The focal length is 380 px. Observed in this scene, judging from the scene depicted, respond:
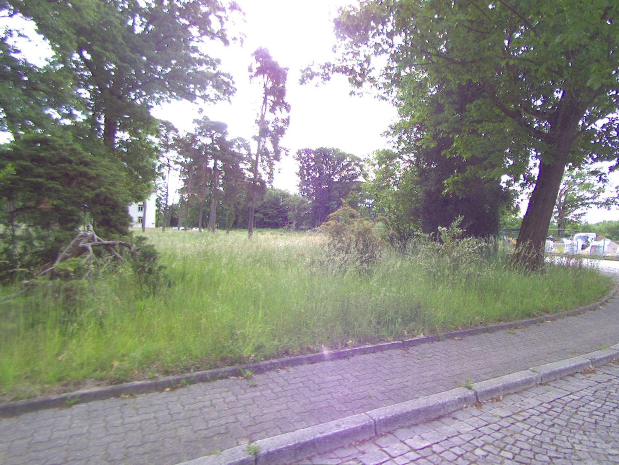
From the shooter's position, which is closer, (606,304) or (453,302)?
(453,302)

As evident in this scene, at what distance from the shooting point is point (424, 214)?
1820 centimetres

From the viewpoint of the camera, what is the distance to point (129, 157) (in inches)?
1195

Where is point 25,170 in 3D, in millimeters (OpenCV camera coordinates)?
(-6489, -1352, 8993)

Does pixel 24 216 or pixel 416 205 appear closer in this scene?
pixel 24 216

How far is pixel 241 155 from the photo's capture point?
67495mm

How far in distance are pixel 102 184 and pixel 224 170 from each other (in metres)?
53.8

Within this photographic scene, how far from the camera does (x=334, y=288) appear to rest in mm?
5928

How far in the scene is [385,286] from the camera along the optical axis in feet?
21.3

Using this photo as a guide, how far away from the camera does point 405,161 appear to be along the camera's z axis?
88.2ft

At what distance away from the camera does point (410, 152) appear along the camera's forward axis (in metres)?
21.7

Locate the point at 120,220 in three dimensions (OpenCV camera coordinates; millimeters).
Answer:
(-5039, -307, 10416)

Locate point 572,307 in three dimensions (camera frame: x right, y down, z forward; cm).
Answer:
(523, 142, 735)

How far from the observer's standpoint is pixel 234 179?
7238 centimetres

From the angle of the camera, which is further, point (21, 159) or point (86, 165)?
point (86, 165)

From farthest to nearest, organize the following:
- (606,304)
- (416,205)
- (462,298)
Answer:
(416,205), (606,304), (462,298)

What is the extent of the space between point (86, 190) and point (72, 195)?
34 centimetres

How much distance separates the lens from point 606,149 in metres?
9.18

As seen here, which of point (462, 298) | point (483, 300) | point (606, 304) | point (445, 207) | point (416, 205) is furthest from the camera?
point (416, 205)

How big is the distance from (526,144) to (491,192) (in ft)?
20.1

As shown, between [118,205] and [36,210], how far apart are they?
189 cm

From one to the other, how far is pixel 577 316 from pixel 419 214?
1150 cm

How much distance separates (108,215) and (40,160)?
1833 millimetres
